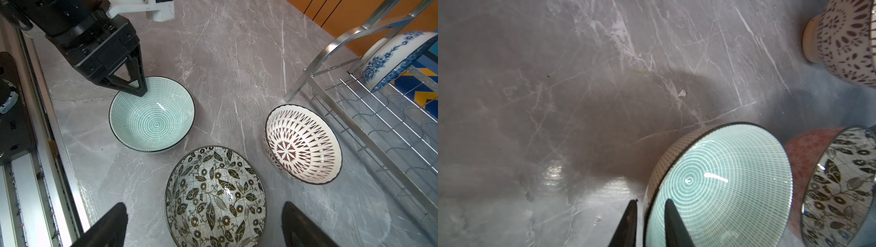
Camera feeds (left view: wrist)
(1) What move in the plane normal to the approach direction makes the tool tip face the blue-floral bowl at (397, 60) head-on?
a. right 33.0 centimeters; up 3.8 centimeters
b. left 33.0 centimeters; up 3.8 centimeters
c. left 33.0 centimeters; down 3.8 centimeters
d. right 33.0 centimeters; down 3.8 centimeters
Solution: a
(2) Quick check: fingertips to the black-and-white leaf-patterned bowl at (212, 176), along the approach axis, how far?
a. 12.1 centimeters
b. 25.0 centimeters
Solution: a
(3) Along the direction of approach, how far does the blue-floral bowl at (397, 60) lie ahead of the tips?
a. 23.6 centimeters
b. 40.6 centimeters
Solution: a
